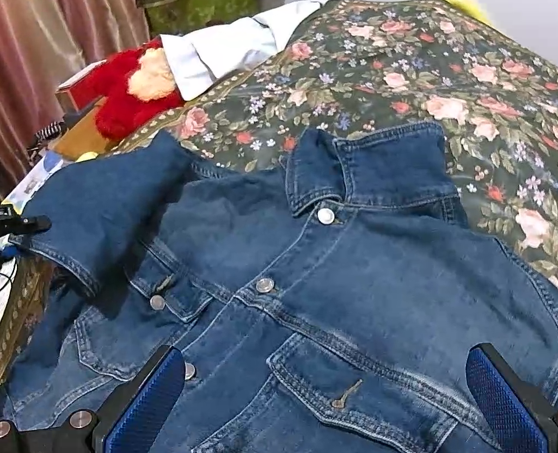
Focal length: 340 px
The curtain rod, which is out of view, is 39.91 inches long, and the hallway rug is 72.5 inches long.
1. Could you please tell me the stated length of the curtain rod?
The curtain rod is stated to be 39.91 inches long.
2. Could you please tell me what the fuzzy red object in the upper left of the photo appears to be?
A plush toy
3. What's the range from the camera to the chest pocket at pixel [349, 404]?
18.6 centimetres
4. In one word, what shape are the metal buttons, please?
Round
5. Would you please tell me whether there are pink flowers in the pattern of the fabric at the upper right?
Yes, the fabric at the upper right has pink flowers in its pattern.
